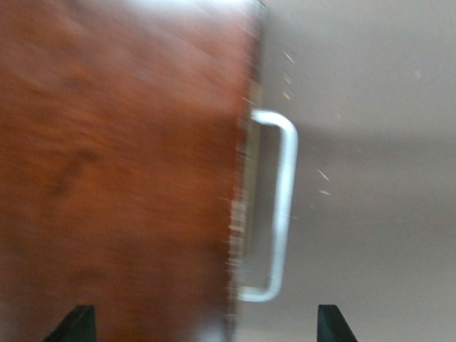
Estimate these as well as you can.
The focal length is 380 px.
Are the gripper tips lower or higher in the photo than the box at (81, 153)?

lower

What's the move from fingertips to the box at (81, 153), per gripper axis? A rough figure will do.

left by 85 mm, up by 70 mm, forward by 83 mm

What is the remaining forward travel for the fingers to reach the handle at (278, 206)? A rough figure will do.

approximately 303 mm

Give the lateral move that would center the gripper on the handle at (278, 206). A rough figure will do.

right by 68 mm

